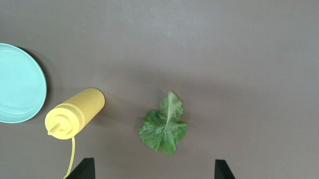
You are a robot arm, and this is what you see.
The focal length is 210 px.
Operator: Given the gripper's current pointing direction, how far ahead of the fingertips is the green lettuce leaf at (164, 128)?
1: 76.4 cm
2: 34.9 cm
3: 23.6 cm
4: 51.6 cm
Robot: 2
